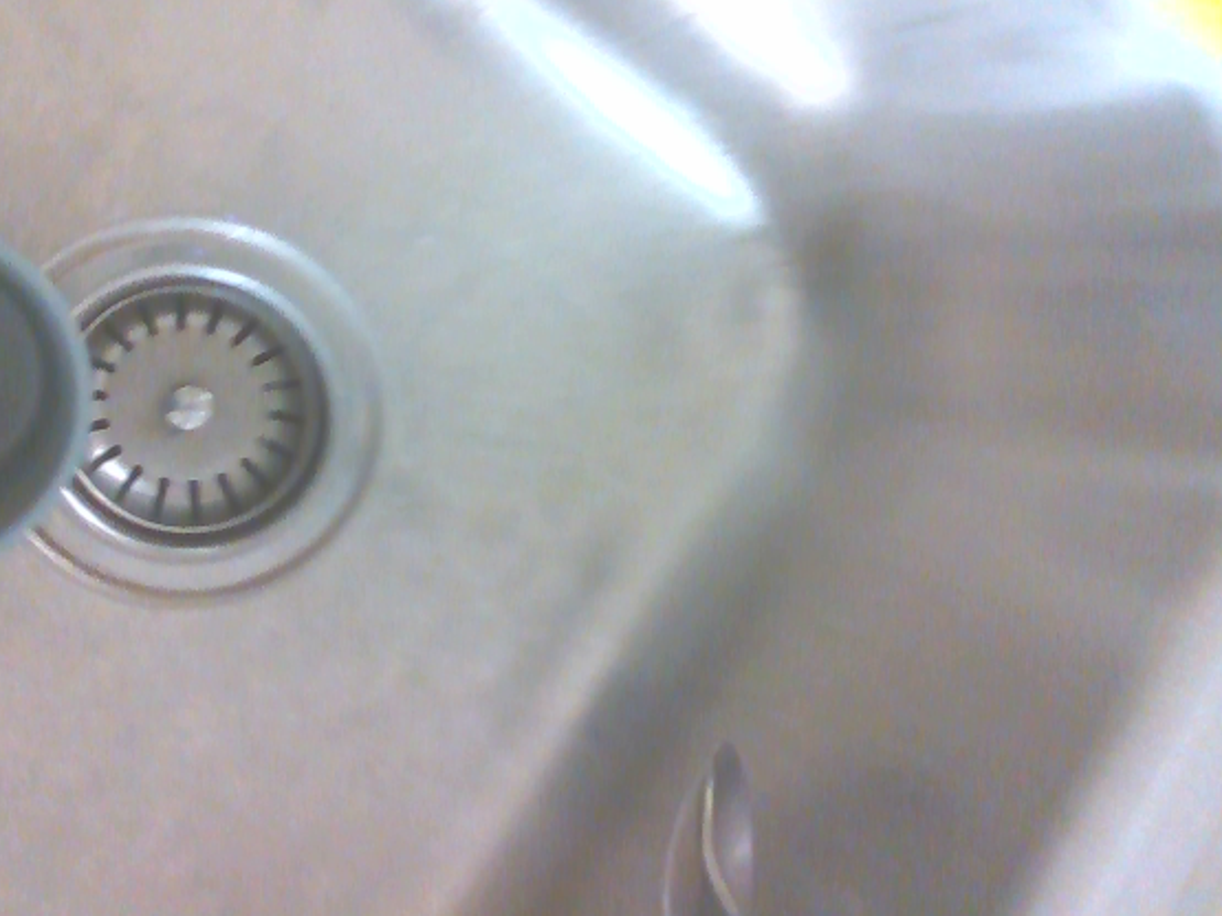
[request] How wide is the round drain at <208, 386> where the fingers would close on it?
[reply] About 6.9 centimetres
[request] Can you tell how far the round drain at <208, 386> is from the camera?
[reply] About 41.2 centimetres
